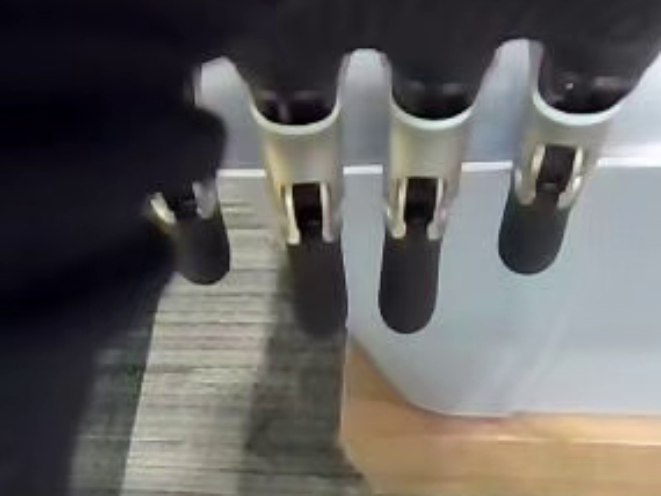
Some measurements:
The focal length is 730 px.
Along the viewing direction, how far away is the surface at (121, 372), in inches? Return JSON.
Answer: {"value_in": 27.2}
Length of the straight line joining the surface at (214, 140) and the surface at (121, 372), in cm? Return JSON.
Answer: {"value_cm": 65.4}
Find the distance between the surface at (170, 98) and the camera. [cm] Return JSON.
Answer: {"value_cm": 6.7}
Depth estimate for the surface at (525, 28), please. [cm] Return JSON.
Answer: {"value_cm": 9.8}
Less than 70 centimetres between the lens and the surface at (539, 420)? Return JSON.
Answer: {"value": true}
